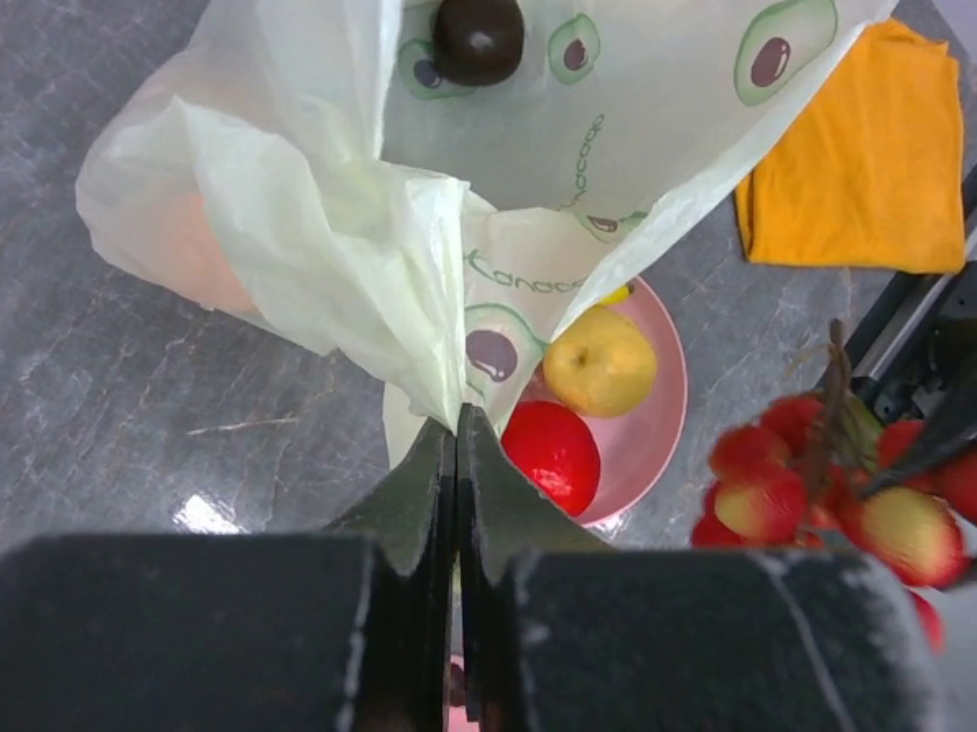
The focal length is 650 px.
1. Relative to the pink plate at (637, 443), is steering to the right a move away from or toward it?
Toward.
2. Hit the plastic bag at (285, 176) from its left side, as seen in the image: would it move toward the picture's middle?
Yes.
